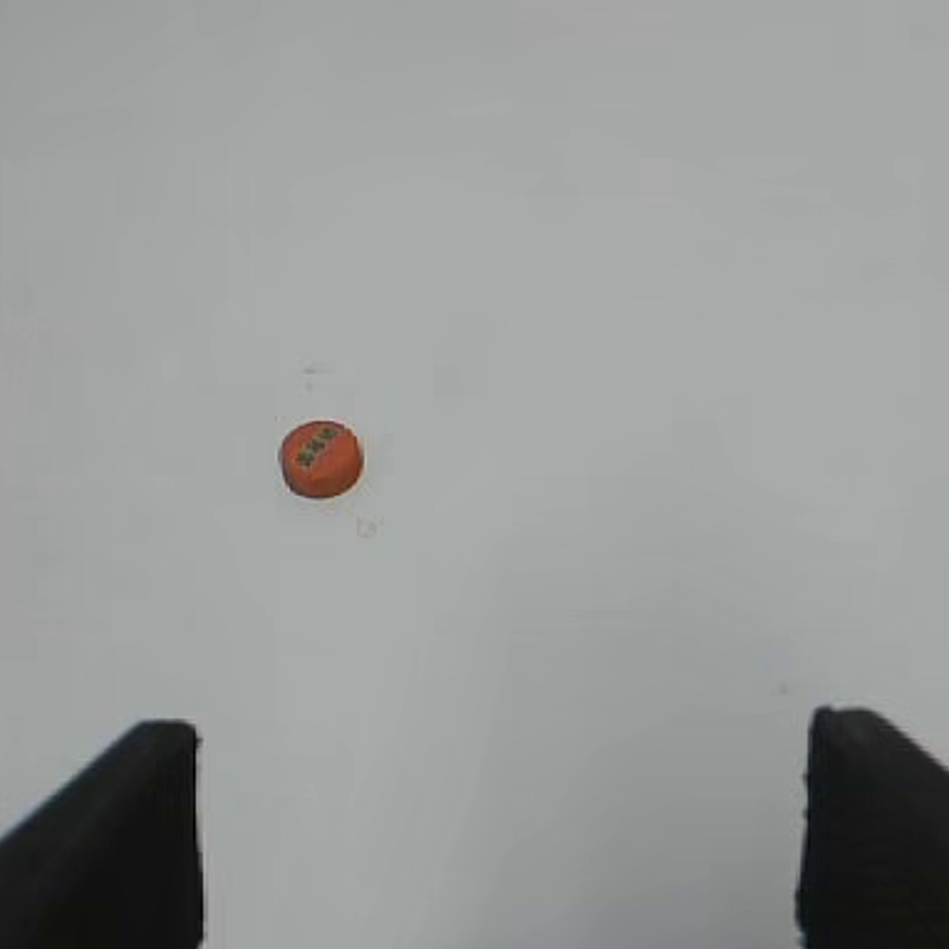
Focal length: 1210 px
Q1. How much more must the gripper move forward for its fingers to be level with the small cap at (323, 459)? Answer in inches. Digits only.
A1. 12.0

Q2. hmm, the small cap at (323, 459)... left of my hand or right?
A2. left

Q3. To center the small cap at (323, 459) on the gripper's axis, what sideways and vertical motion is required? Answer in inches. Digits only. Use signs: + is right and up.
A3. (-2.3, -2.9)

